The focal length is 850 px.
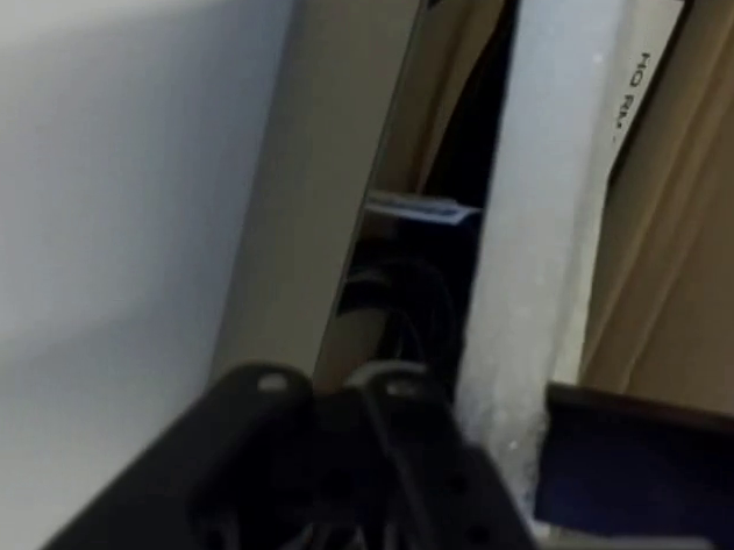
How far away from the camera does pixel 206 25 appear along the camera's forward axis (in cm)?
18.8

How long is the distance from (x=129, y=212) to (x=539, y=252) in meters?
0.111

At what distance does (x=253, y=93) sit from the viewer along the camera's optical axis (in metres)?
0.206

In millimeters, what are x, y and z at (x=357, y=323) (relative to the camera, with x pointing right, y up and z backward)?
(-3, -15, -263)

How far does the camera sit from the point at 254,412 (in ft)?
0.394

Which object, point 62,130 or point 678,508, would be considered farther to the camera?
point 62,130

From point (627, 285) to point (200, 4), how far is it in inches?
6.86

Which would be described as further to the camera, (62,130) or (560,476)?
(62,130)

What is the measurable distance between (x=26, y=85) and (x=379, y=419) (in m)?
0.102

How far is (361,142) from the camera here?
196 mm

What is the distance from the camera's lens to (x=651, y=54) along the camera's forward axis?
25.7 centimetres

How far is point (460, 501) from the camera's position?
95 millimetres

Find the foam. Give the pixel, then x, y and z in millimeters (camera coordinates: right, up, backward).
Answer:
(557, 128), at (26, 20, -119)

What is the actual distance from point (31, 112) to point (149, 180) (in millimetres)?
35

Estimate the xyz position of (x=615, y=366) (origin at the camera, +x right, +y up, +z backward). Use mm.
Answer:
(84, -31, -297)

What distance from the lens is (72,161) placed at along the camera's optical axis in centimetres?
18.2

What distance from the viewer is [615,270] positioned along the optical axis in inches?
11.31

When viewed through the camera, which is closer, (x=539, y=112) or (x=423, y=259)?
(x=539, y=112)
